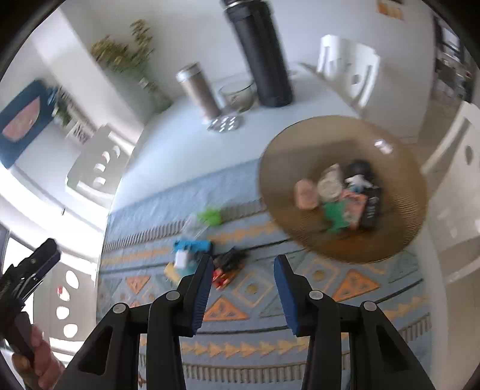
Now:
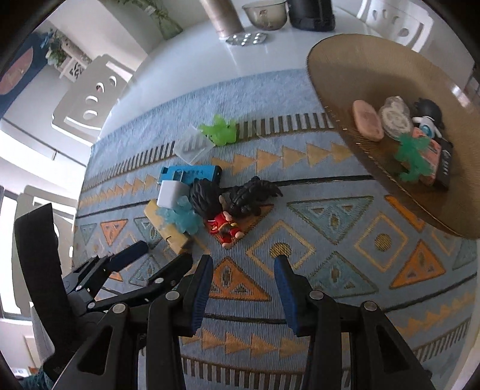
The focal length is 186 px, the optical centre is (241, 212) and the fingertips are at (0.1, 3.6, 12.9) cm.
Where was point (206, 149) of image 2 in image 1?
[203, 229]
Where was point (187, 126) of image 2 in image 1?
[187, 210]
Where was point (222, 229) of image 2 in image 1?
[217, 279]
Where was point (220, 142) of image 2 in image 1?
[211, 224]
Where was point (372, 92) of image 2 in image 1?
[315, 167]
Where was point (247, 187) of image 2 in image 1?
[230, 253]
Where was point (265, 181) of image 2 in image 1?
[240, 248]
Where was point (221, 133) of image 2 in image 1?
[211, 219]
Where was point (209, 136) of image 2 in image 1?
[203, 220]
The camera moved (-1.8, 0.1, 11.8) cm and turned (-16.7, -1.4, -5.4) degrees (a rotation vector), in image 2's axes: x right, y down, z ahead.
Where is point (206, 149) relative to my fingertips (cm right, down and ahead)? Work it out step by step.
Match in image 1: (203, 229)
Lens distortion: too large to triangulate
Estimated depth ~ 19.4 cm
Right of the camera ~ -3.9 cm
Down from the camera ~ -6.9 cm
Offset = (right, down, depth) - fingertips = (-3.9, -6.9, 19.4) - (0.1, 3.6, 12.9) = (-4.0, -10.5, 6.5) cm
Between the fingers? no
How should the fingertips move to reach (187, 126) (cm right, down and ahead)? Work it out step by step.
Match in image 1: (187, 210)
Lens distortion: too large to triangulate
Estimated depth ~ 23.1 cm
Right of the camera ~ -7.7 cm
Down from the camera ~ -12.0 cm
Offset = (right, down, depth) - fingertips = (-7.7, -12.0, 23.1) - (0.1, 3.6, 12.9) = (-7.8, -15.6, 10.2) cm
Between the fingers? no
